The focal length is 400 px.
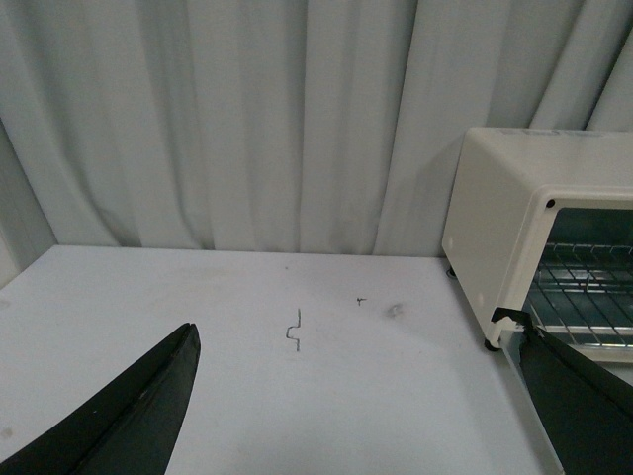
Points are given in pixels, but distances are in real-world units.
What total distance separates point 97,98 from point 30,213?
0.201m

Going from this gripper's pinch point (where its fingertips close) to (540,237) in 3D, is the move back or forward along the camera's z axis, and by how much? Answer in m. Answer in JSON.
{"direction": "forward", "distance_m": 0.236}

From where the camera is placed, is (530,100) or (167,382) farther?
(530,100)

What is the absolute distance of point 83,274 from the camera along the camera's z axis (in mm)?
545

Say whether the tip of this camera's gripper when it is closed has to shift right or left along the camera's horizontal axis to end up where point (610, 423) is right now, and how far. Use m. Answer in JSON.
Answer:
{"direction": "right", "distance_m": 0.045}

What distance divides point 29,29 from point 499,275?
0.571 m

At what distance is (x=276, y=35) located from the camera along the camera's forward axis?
1.421 feet

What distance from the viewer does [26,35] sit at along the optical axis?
1.434 ft

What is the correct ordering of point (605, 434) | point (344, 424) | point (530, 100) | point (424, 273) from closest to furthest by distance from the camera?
point (605, 434) < point (344, 424) < point (530, 100) < point (424, 273)

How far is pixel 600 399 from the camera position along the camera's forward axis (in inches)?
2.91

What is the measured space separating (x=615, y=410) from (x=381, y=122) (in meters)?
0.445

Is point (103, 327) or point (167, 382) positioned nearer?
point (167, 382)

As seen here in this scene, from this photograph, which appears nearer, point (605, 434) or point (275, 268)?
point (605, 434)

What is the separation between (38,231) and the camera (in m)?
0.566

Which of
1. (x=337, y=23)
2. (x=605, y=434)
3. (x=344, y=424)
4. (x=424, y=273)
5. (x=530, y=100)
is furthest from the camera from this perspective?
(x=424, y=273)

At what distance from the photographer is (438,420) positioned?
36.3cm

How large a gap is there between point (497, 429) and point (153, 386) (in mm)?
366

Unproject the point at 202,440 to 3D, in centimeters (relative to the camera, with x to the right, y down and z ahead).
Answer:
(-9.9, 17.2, 34.1)

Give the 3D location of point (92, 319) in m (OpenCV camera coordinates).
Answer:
(-0.270, 0.092, 0.473)

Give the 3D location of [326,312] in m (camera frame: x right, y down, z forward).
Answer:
(0.013, 0.085, 0.489)

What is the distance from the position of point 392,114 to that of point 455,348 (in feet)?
0.929

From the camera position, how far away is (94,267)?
55.8cm

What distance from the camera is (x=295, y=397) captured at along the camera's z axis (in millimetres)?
382

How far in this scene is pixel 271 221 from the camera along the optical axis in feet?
1.855

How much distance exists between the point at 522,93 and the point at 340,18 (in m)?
0.238

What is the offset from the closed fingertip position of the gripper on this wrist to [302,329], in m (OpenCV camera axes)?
(-0.025, 0.079, 0.362)

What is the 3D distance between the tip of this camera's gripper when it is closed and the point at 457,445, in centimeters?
30.7
